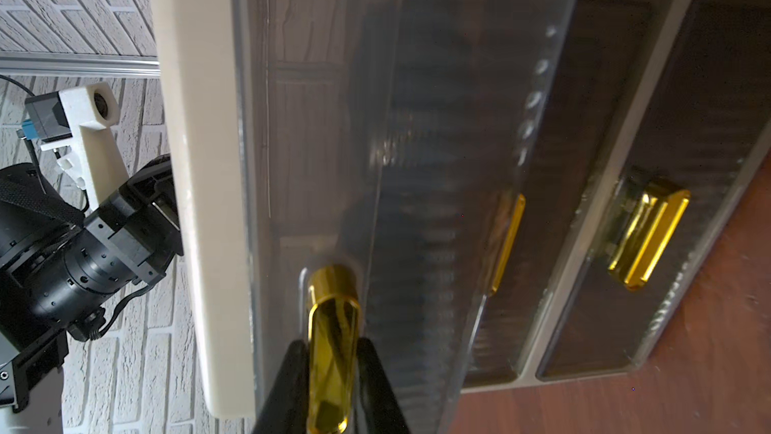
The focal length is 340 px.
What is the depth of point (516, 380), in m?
0.187
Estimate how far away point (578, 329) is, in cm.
17.8
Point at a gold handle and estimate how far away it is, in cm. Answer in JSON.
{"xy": [663, 199], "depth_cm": 13.9}
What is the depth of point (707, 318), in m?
0.174
